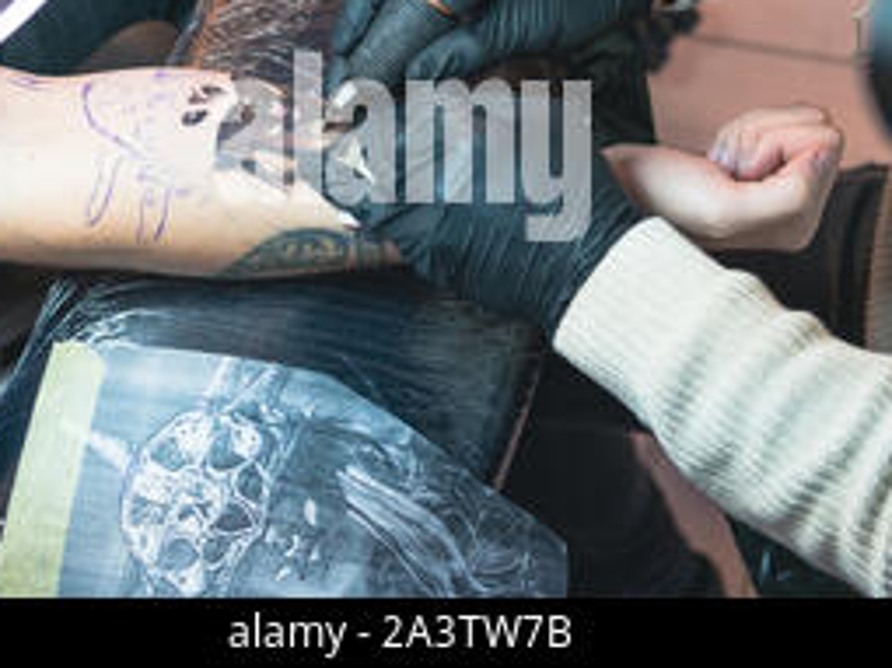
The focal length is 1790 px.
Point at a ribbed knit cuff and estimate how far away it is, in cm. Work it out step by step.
Position in the image: (634, 309)
Endpoints: (592, 379), (676, 232)
Apparent size = √((676 − 592)² + (379 − 232)²) = 169 px
Real size ≈ 8.3 cm
Distance = focal length × real size / apparent size = 1790 × 8.3 / 169 = 87.9 cm
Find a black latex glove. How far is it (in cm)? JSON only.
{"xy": [512, 5], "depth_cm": 98.4}
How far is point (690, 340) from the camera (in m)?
0.847
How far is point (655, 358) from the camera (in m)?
0.856
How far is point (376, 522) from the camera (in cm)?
86.6
